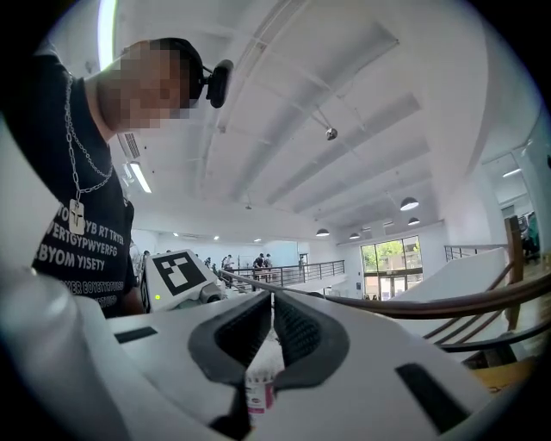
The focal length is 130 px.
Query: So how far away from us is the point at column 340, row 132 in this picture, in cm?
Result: The camera is separated from the point at column 340, row 132 by 230.7 centimetres.
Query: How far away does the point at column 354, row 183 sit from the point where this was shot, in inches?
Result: The camera is separated from the point at column 354, row 183 by 150.6 inches.
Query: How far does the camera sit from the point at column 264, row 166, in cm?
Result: The distance between the lens and the point at column 264, row 166 is 304.1 centimetres.
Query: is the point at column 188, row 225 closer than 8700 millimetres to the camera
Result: Yes
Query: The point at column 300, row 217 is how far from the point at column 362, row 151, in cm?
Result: The straight-line distance between the point at column 362, row 151 and the point at column 300, row 217 is 363.8 centimetres.
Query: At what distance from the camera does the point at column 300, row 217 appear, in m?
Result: The distance between the lens and the point at column 300, row 217 is 5.827 metres.
